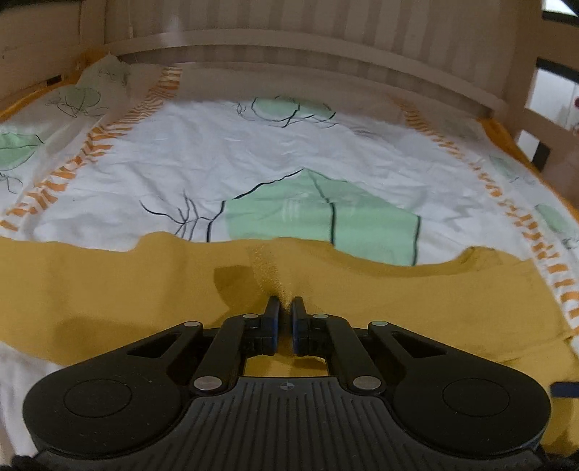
How much distance separates the camera from the surface at (x=384, y=226)?
A. 283 mm
B. 130 mm
Answer: A. 283 mm
Which one is deeper in the image, the surface at (x=416, y=265) or the surface at (x=244, y=191)?
A. the surface at (x=416, y=265)
B. the surface at (x=244, y=191)
Answer: B. the surface at (x=244, y=191)
Which one is less deep in the scene, the surface at (x=228, y=257) or the surface at (x=155, y=155)?
A. the surface at (x=228, y=257)
B. the surface at (x=155, y=155)
Answer: A. the surface at (x=228, y=257)
From this vantage point, how far off is the surface at (x=235, y=203)?
A. 310 mm
B. 30 mm
C. 66 mm
D. 143 mm
Answer: A. 310 mm
Find the depth of the surface at (x=289, y=168).
A. 390 mm
B. 186 mm
Answer: A. 390 mm
